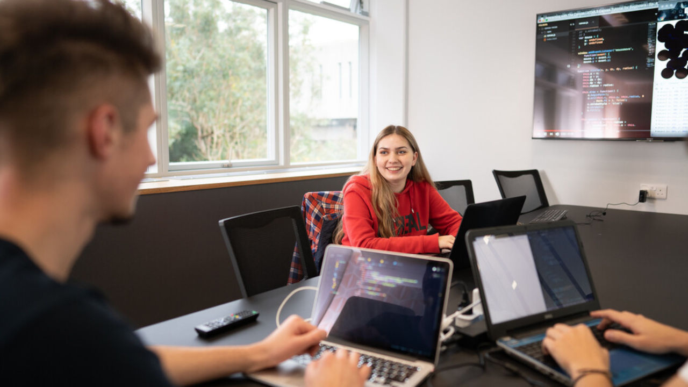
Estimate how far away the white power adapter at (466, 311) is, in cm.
116.7
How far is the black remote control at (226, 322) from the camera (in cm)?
120.0
